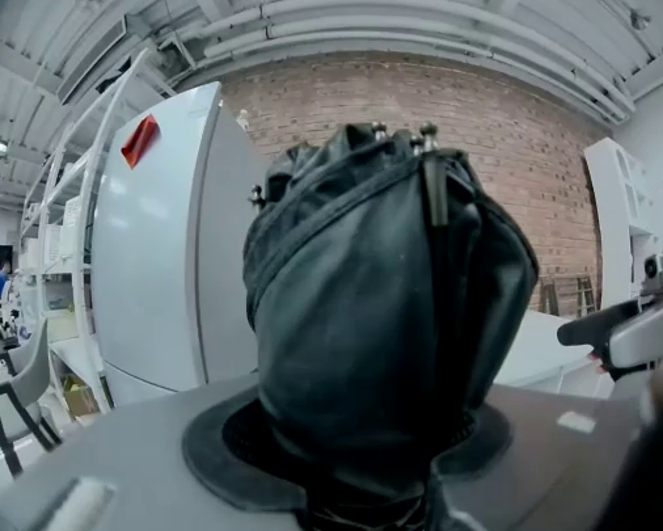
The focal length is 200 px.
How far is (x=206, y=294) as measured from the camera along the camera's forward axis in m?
0.488

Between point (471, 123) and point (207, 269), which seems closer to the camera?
point (207, 269)

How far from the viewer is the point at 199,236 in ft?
1.533

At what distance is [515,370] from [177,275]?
0.849m

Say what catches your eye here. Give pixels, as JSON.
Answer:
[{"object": "umbrella", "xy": [383, 332]}]

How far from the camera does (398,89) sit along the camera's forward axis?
974 mm

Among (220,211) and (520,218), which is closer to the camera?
(220,211)

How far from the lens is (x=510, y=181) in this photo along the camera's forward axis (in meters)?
0.869

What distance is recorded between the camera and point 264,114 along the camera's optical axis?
1.075 m

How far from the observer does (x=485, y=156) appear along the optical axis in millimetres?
894

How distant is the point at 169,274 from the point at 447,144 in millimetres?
1367

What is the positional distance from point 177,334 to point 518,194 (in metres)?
1.670

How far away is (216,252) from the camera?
540 mm

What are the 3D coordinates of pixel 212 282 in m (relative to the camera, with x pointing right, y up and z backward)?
(-0.334, -0.046, -0.520)

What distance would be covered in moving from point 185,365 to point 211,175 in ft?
1.635

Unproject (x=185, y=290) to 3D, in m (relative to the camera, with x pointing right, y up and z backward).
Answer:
(-0.341, -0.055, -0.411)

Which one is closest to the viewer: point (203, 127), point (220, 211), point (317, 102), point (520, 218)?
point (203, 127)

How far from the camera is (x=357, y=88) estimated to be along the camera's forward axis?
1.007m
